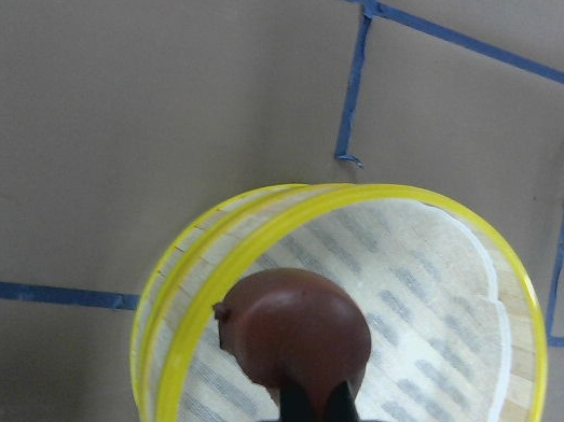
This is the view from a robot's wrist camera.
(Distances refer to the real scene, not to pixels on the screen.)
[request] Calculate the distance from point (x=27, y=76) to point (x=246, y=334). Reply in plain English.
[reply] They're about 0.227 metres apart.
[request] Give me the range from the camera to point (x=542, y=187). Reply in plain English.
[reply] Looks like 0.455 metres.
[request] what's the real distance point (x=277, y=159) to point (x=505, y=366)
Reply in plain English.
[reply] About 0.199 metres apart.
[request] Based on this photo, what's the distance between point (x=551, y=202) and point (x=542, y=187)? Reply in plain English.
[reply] Approximately 0.018 metres.
